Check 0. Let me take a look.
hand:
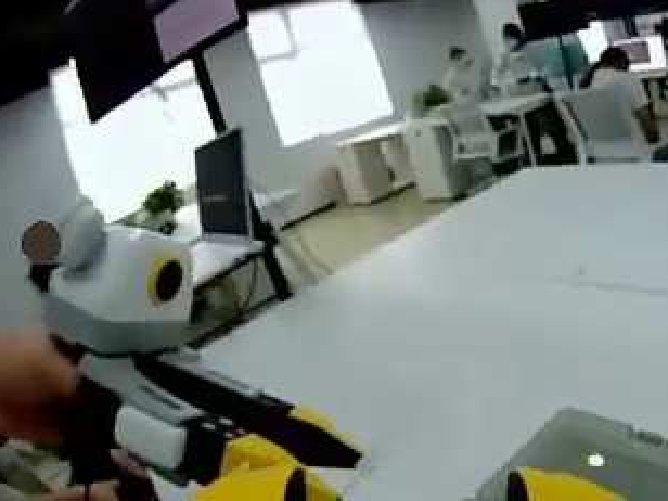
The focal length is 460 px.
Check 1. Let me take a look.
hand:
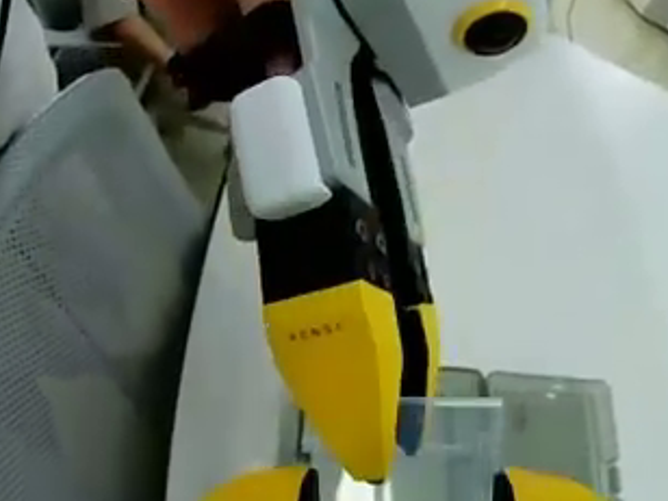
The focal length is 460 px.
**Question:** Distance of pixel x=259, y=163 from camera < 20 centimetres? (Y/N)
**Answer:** Y

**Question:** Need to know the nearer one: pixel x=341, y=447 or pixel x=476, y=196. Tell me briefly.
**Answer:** Pixel x=341, y=447 is closer.

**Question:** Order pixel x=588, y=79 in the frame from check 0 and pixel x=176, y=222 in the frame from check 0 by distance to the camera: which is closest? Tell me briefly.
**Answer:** It's pixel x=588, y=79 in the frame from check 0.

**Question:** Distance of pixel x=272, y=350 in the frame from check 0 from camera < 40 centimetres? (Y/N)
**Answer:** N

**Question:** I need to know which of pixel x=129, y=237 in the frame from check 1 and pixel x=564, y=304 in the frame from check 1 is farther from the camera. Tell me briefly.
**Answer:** Pixel x=564, y=304 in the frame from check 1 sits farther back.

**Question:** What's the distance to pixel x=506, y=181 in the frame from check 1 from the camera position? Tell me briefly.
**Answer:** About 45 centimetres from the camera.

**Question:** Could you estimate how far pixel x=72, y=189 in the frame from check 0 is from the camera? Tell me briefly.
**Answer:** It's 429 centimetres away.

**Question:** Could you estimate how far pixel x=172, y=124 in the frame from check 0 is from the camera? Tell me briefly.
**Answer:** Close to 464 centimetres.

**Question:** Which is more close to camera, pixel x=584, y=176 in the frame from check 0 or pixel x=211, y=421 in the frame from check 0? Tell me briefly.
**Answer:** Should be pixel x=211, y=421 in the frame from check 0.

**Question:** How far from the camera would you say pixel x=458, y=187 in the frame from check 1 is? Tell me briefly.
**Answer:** Approximately 43 centimetres.

